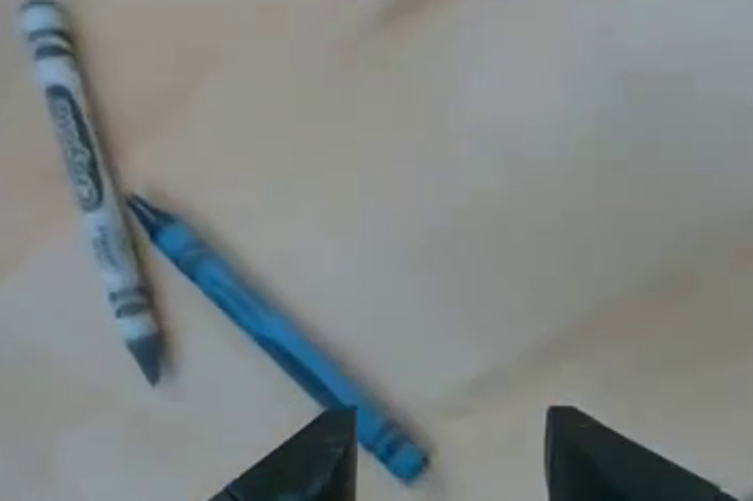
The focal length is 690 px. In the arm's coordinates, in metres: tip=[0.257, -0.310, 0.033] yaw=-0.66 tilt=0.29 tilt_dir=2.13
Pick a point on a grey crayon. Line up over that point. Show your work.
Grey crayon: at (89, 187)
Spot straight below the gripper: (494, 366)
Gap right in the image: about -0.095 m
Gap up in the image: about 0.038 m
Image right, in the arm's axes = (cos(yaw), sin(yaw)) = (cos(-0.66), sin(-0.66)) = (0.790, -0.613)
Image up, in the arm's axes = (-sin(yaw), cos(yaw)) = (0.613, 0.790)
Move = gap right * image right + gap up * image up = -0.095 * (0.790, -0.613) + 0.038 * (0.613, 0.790) = (-0.052, 0.088) m
Target = tip + move = (0.257, -0.310) + (-0.052, 0.088) = (0.205, -0.222) m
Distance to move = sqrt((-0.052)^2 + 0.088^2) = 0.102 m
Lined up before moving (within 0.02 m)? 0.102 >= 0.02, so no
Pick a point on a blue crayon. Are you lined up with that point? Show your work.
Blue crayon: at (269, 335)
Spot straight below the gripper: (494, 366)
Gap right in the image: about -0.051 m
Gap up in the image: about 0.004 m
Image right, in the arm's axes = (cos(yaw), sin(yaw)) = (cos(-0.66), sin(-0.66)) = (0.790, -0.613)
Image up, in the arm's axes = (-sin(yaw), cos(yaw)) = (0.613, 0.790)
Move = gap right * image right + gap up * image up = -0.051 * (0.790, -0.613) + 0.004 * (0.613, 0.790) = (-0.038, 0.034) m
Target = tip + move = (0.257, -0.310) + (-0.038, 0.034) = (0.219, -0.276) m
Distance to move = sqrt((-0.038)^2 + 0.034^2) = 0.051 m
Lined up (within 0.02 m)? 0.051 >= 0.02, so no
